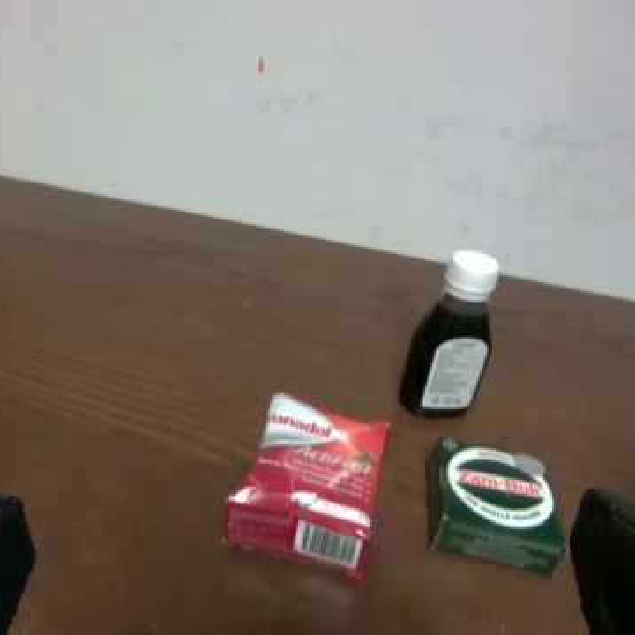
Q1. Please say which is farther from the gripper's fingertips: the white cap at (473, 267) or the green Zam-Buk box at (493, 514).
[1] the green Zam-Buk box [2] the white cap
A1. 2

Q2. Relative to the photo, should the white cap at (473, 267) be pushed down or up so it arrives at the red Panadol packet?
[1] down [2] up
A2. 1

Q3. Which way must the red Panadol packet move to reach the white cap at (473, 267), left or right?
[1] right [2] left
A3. 1

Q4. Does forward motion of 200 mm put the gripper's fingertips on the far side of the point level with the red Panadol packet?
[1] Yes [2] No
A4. 1

